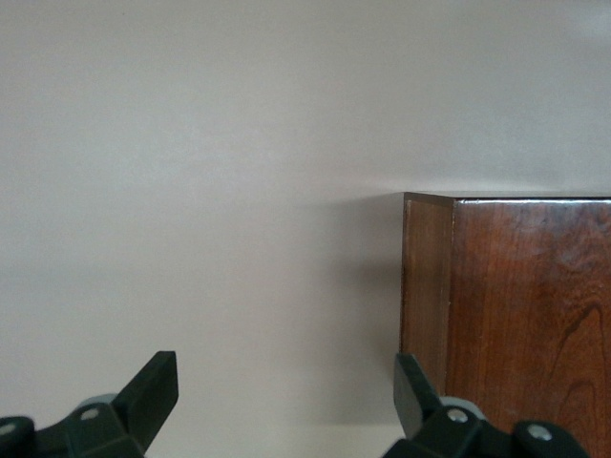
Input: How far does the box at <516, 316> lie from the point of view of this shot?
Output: 15.7 inches.
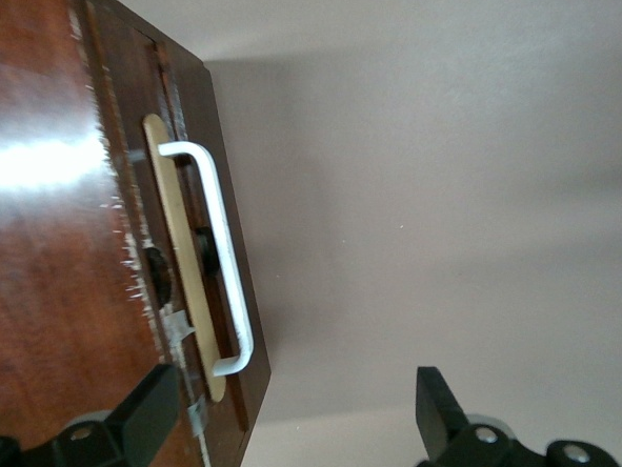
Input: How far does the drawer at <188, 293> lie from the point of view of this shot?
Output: 10.8 inches.
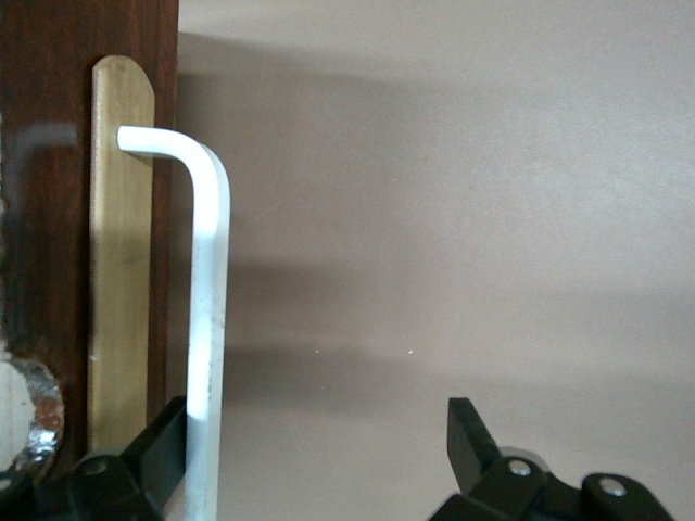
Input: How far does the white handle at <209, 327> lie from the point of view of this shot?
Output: 5.1 inches.
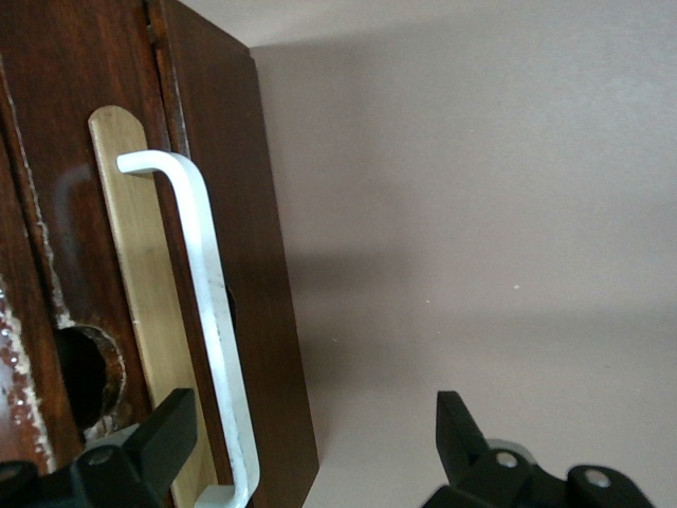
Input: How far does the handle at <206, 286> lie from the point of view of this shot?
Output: 6.5 inches.
